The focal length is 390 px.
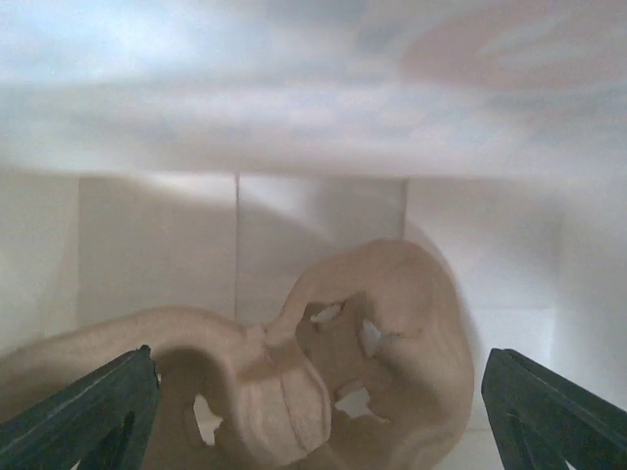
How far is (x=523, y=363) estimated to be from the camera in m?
0.08

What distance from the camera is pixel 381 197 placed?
23.3cm

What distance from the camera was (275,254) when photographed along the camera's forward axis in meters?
0.23

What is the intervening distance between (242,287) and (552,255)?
0.19 meters

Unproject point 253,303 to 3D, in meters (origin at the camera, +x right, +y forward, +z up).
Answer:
(-0.033, 0.228, -0.040)

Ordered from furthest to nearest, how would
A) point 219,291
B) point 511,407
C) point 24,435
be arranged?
point 219,291
point 511,407
point 24,435

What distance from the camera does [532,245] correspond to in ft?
0.77

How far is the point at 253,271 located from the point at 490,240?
0.15 metres

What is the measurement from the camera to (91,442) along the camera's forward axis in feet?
0.23

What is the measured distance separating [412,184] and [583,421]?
7.29 inches

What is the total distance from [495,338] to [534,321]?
0.03 metres

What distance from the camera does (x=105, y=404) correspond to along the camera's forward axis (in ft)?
0.24

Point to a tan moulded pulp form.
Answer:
(392,323)

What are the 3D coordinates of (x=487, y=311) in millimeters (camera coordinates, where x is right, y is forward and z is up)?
(108, 232, -46)

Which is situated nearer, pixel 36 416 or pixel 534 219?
pixel 36 416

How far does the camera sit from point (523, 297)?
23.3 centimetres

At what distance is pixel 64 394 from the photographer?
6.8 cm

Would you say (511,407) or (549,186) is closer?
(511,407)
